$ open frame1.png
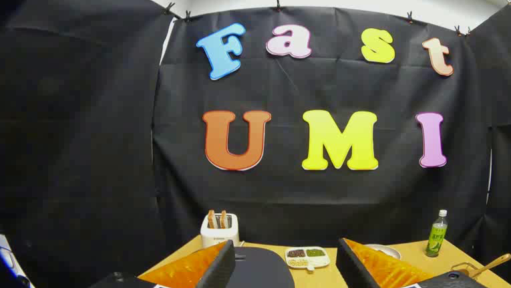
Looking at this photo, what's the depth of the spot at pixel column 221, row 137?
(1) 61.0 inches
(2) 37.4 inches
2

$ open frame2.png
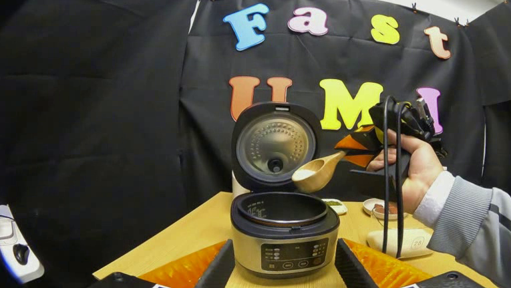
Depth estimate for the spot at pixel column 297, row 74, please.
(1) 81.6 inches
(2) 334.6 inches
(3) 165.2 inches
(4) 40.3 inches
4

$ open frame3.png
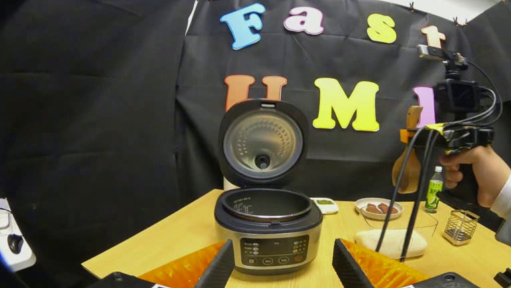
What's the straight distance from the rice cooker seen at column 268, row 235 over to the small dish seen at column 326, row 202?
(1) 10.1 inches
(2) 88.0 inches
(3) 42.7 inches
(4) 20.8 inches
4

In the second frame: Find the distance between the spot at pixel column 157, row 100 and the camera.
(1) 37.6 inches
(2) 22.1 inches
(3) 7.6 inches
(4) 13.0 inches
1

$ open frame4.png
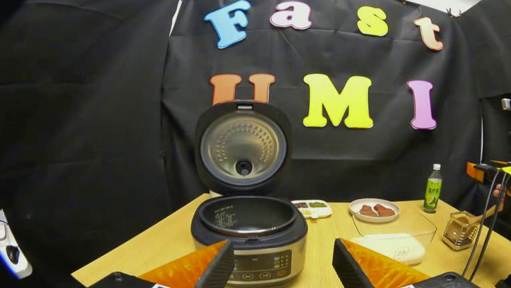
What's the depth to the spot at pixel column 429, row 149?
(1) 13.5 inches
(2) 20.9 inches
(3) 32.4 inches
3

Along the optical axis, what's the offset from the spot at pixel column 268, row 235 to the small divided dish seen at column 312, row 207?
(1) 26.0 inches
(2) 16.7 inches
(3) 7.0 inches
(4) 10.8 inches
2

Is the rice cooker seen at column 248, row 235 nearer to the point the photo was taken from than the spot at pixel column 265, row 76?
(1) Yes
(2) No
1

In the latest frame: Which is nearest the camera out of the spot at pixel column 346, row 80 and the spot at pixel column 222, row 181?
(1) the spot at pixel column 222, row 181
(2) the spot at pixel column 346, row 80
1

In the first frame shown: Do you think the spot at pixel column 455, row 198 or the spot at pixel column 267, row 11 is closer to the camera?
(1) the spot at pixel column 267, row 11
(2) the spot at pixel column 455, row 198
2

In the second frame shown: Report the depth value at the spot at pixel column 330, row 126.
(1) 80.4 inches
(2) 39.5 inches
2

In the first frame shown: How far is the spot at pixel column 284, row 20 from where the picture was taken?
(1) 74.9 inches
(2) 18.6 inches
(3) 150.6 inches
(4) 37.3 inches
4

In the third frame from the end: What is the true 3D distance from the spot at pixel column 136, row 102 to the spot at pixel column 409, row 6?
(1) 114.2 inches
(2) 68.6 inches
2

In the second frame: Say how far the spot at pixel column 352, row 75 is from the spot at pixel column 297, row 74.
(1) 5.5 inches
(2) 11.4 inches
2

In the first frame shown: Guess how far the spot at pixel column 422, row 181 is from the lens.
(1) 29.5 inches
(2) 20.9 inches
1

